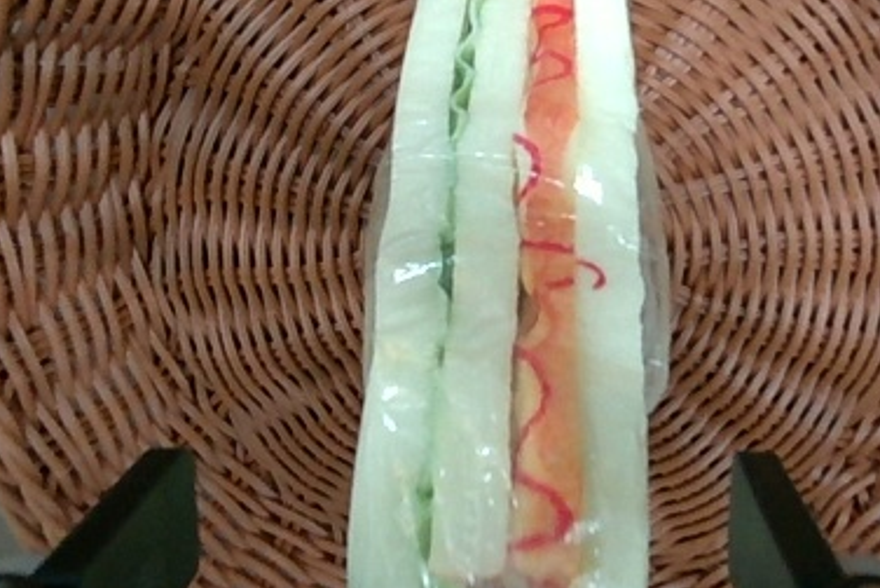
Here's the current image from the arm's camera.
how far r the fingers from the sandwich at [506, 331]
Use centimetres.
around 2.6 centimetres
